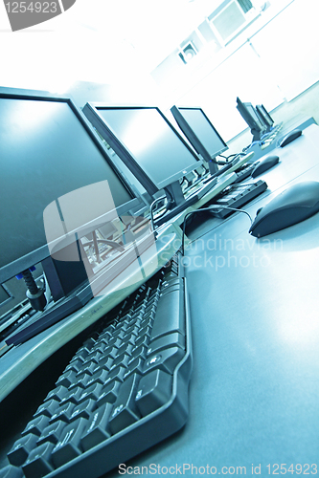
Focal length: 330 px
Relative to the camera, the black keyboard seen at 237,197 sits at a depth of 0.931 metres.
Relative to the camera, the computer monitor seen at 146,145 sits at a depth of 1.008 metres.
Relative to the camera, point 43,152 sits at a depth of 0.666 metres.
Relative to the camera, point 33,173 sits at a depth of 0.630 metres.
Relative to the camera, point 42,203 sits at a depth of 0.621 metres.
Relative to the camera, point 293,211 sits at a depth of 0.571 metres.
